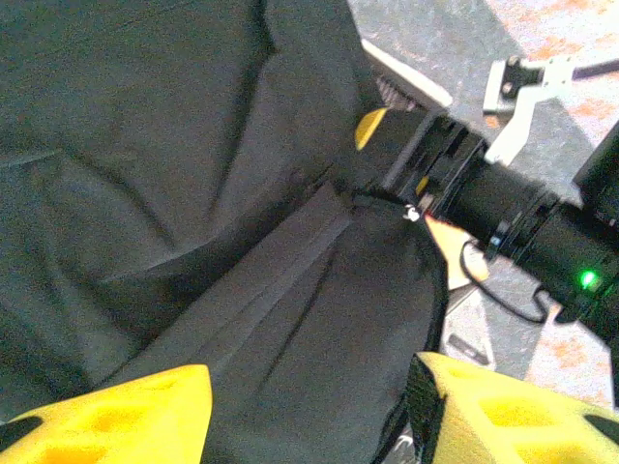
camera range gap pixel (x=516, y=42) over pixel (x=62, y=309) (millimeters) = 334
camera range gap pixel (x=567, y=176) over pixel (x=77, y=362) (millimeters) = 460
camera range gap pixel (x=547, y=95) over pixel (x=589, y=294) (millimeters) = 33
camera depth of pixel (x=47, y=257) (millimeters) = 176
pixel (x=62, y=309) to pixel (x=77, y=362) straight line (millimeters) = 26
